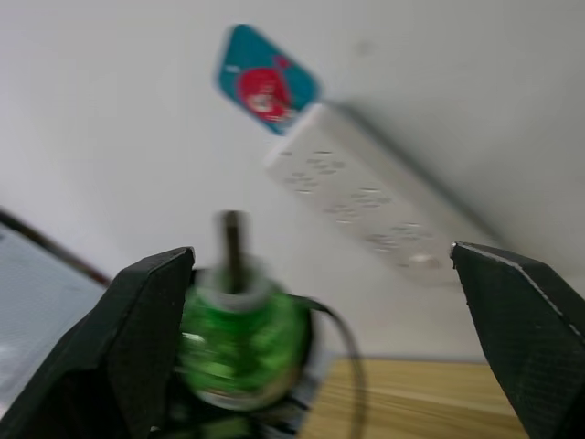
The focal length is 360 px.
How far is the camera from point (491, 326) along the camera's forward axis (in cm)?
8.3

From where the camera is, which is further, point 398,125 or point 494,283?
point 398,125

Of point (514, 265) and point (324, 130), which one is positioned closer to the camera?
point (514, 265)

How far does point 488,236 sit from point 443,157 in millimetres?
78

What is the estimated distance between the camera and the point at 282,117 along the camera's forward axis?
280 millimetres

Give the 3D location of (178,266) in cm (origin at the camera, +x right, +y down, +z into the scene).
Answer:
(-2.9, 1.2, 9.1)

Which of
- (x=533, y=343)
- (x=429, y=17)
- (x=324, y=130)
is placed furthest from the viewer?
(x=324, y=130)

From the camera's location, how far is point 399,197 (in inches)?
9.77

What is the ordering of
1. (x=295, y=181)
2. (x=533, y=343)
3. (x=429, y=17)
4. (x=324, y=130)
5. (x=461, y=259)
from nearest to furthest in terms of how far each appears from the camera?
1. (x=533, y=343)
2. (x=461, y=259)
3. (x=429, y=17)
4. (x=324, y=130)
5. (x=295, y=181)

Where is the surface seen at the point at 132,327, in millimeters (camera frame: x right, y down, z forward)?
(-30, 20, 66)

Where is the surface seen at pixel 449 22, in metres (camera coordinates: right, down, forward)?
(0.080, -0.102, 0.182)

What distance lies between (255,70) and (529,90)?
0.565 ft

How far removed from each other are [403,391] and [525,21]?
48.8 centimetres

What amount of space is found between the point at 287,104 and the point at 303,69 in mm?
34

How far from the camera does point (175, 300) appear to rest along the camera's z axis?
0.286ft

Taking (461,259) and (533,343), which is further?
(461,259)

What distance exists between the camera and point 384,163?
23.0 cm

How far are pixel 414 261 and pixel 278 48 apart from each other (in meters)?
0.20

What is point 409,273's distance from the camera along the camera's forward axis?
1.063 ft

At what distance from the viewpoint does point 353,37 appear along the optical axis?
0.21m

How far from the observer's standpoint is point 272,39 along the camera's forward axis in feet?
0.77

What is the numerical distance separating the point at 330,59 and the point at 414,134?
0.07 metres

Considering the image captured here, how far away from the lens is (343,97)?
0.24 metres
